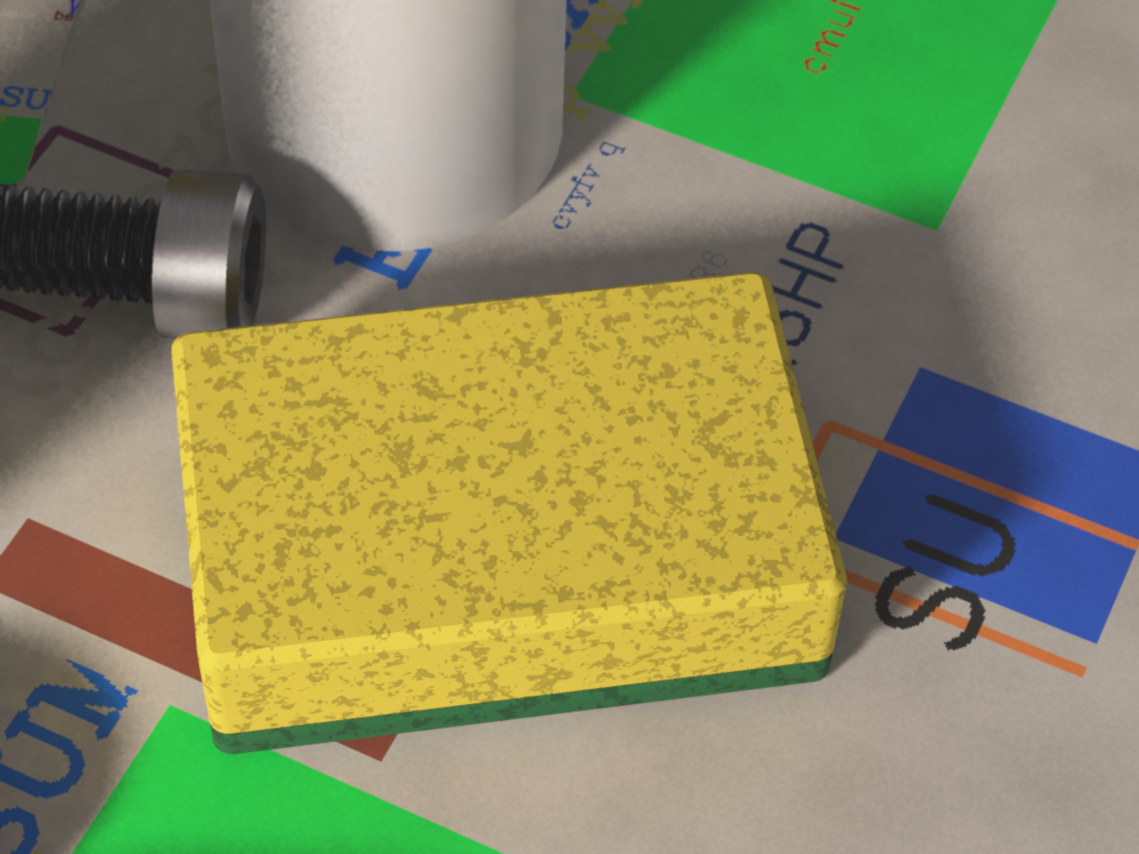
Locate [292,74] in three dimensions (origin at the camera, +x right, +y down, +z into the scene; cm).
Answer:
(-4.9, -6.3, 47.0)

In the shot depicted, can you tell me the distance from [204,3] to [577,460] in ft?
0.515

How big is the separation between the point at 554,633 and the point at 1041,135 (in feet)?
0.548

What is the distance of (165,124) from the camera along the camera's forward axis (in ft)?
1.710

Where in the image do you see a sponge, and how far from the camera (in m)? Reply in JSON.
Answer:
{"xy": [500, 511], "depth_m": 0.433}

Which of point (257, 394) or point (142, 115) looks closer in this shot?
point (257, 394)

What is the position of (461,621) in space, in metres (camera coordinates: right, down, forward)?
(-0.017, 0.031, 0.420)

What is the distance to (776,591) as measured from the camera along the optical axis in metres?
0.426

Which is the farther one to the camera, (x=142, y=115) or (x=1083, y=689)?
(x=142, y=115)

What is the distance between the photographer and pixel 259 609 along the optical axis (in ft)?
1.381

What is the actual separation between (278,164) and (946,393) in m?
0.131

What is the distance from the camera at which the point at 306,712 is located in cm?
43.1

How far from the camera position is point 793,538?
431mm

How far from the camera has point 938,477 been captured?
476mm

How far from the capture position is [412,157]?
0.483m

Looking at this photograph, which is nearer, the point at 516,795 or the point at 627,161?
the point at 516,795

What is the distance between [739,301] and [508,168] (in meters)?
0.062

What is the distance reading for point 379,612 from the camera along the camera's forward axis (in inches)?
16.58
